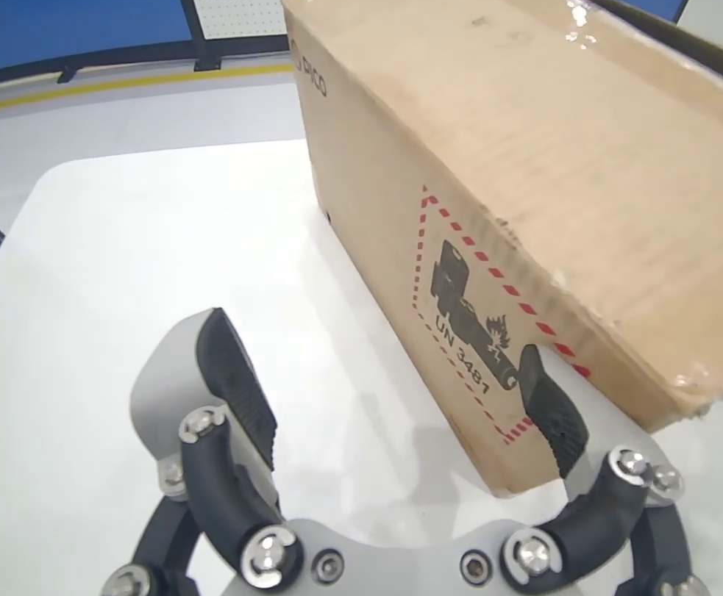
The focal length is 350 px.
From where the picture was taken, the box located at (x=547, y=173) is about 106 mm away.
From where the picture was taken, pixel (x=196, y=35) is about 1908 mm away.
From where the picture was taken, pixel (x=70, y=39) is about 1823 mm away.
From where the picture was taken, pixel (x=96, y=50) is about 1882 mm away.
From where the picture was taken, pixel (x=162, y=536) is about 77 mm away.
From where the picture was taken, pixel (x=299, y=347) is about 273 mm away.
